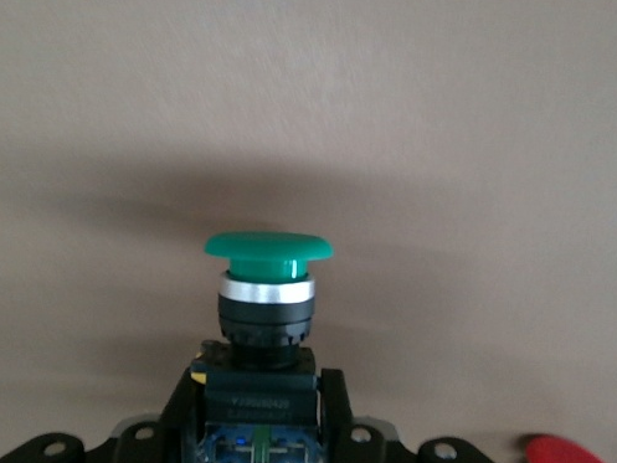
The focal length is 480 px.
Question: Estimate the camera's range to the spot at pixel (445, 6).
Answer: approximately 7.6 in

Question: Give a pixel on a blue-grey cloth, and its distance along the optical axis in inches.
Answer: not in the image

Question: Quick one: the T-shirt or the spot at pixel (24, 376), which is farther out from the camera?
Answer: not in the image

